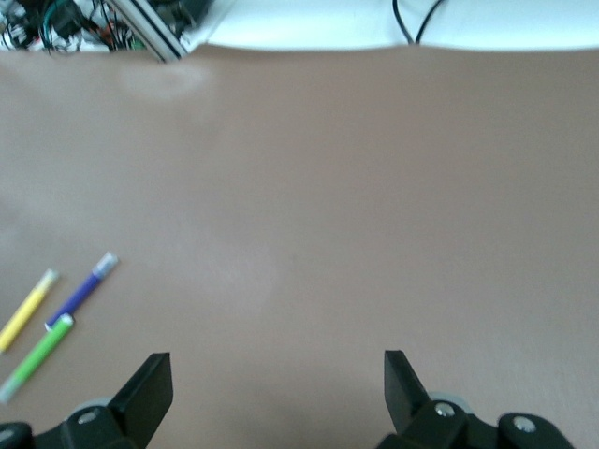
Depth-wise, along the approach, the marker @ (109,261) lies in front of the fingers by 0.346 meters.
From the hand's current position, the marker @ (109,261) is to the left.
